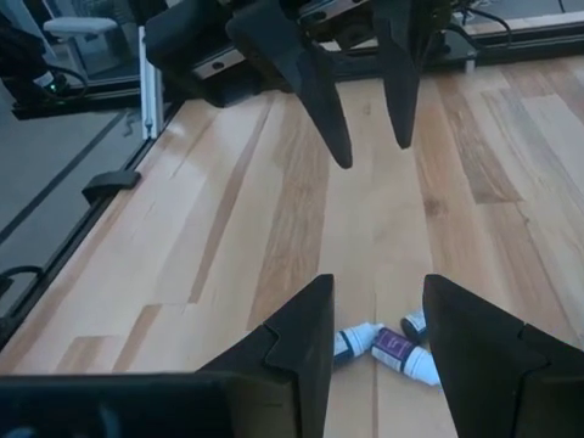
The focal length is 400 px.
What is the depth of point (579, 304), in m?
0.253
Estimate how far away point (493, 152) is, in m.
0.388
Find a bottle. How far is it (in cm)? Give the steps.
Pixel: (404, 357)
Edges: (401, 372), (415, 346)
Size in the image = sqrt((415 - 401)**2 + (372 - 346)**2) = 30 px
Physical size ~ 1.7 cm
Depth = focal length * physical size / size in the image = 400 * 1.7 / 30 = 22.7 cm
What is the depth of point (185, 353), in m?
0.265
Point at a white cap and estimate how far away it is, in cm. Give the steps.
Pixel: (360, 333)
Edges: (350, 343), (381, 327)
Size in the image = sqrt((381 - 350)**2 + (343 - 327)**2) = 35 px
Physical size ~ 2.2 cm
Depth = focal length * physical size / size in the image = 400 * 2.2 / 35 = 25.1 cm
